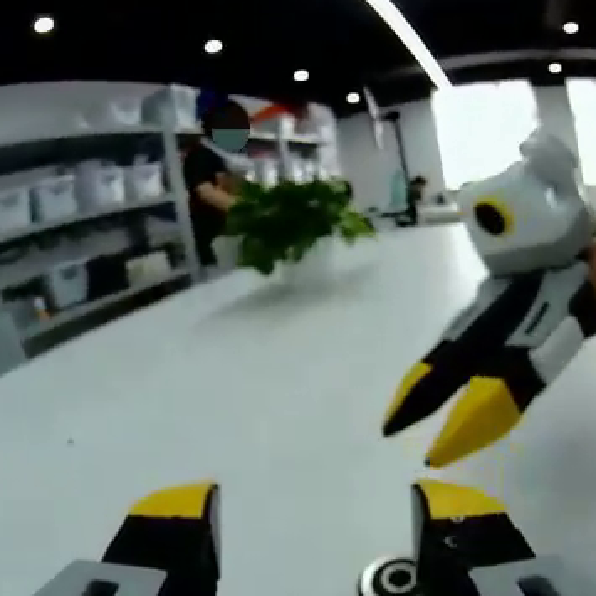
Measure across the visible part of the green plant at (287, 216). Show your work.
Physical size ≈ 28.1 cm
Endpoints: (235, 236), (348, 194)
Size in the image = √((348 - 235)² + (236 - 194)²) = 121 px
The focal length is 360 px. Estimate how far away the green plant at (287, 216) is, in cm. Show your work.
Distance = focal length · physical size / size in the image = 360 · 28.1 / 121 = 83.6 cm
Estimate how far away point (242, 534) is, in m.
0.22
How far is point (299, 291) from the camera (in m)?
0.88
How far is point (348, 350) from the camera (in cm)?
50.0
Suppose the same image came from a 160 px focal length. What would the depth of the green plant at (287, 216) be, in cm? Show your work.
Distance = focal length · physical size / size in the image = 160 · 28.1 / 121 = 37.2 cm
